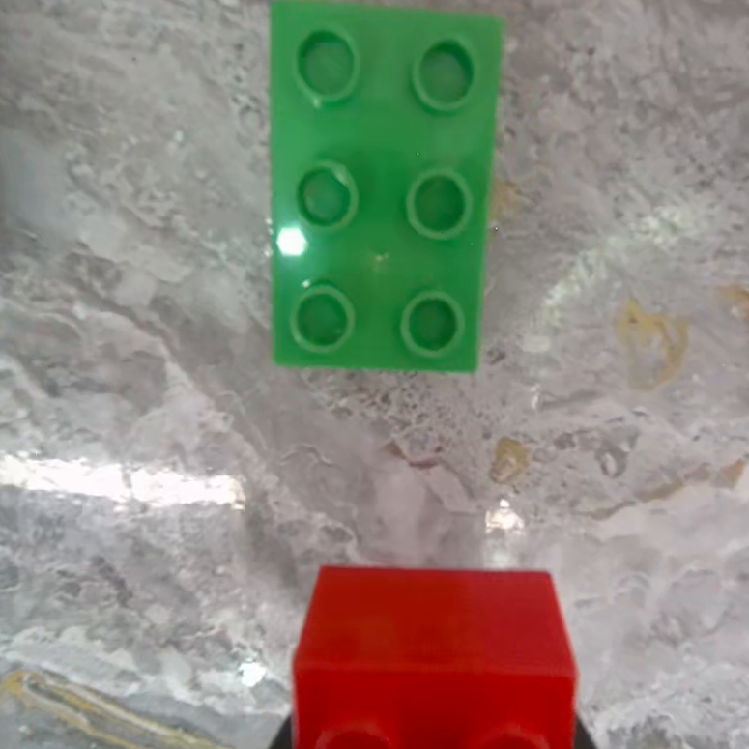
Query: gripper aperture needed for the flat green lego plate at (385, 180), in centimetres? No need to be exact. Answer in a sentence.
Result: A gripper closing on the flat green lego plate at (385, 180) needs an opening of about 3 centimetres.
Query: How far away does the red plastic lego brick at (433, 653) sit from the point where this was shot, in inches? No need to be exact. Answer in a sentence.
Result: The camera is separated from the red plastic lego brick at (433, 653) by 3 inches.
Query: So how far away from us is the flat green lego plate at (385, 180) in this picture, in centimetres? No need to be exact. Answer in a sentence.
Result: The camera is separated from the flat green lego plate at (385, 180) by 9 centimetres.
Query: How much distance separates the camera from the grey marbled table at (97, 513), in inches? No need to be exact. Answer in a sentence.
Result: From the lens, the grey marbled table at (97, 513) is about 5 inches away.
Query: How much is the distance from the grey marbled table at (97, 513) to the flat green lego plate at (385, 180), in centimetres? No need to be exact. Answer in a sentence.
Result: The direct distance between the grey marbled table at (97, 513) and the flat green lego plate at (385, 180) works out to 8 centimetres.
